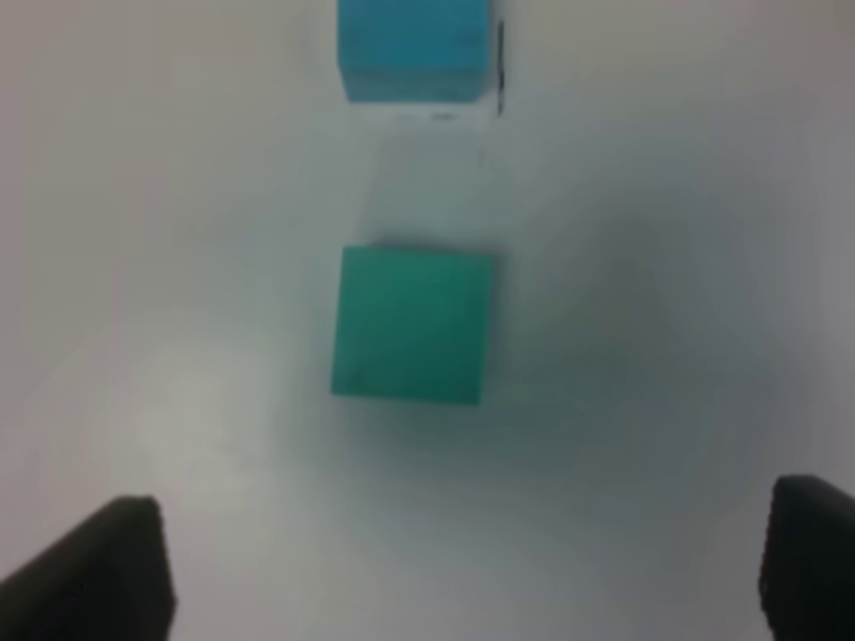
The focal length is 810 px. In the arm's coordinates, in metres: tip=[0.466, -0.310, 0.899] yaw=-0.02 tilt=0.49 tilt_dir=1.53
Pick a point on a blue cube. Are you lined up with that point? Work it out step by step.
Blue cube: at (405, 50)
Going straight down, the gripper lands at: (420, 455)
Error right in the image ≈ -0.004 m
Error up in the image ≈ 0.114 m
Image right, in the arm's axes = (cos(yaw), sin(yaw)) = (cos(-0.02), sin(-0.02)) = (1.000, -0.020)
Image up, in the arm's axes = (-sin(yaw), cos(yaw)) = (0.020, 1.000)
Move = error right · image right + error up · image up = -0.004 · (1.000, -0.020) + 0.114 · (0.020, 1.000) = (-0.002, 0.114) m
Target = tip + move = (0.466, -0.310) + (-0.002, 0.114) = (0.464, -0.196) m
Length of the move = √((-0.002)² + 0.114²) = 0.114 m
Lined up (within 0.02 m)? 0.114 ≥ 0.02, so no
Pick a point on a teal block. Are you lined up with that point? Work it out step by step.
Teal block: at (414, 307)
Going straight down, the gripper lands at: (420, 455)
Error right in the image ≈ -0.002 m
Error up in the image ≈ 0.043 m
Image right, in the arm's axes = (cos(yaw), sin(yaw)) = (cos(-0.02), sin(-0.02)) = (1.000, -0.020)
Image up, in the arm's axes = (-sin(yaw), cos(yaw)) = (0.020, 1.000)
Move = error right · image right + error up · image up = -0.002 · (1.000, -0.020) + 0.043 · (0.020, 1.000) = (-0.001, 0.043) m
Target = tip + move = (0.466, -0.310) + (-0.001, 0.043) = (0.465, -0.267) m
Length of the move = √((-0.001)² + 0.043²) = 0.043 m
Lined up (within 0.02 m)? 0.043 ≥ 0.02, so no
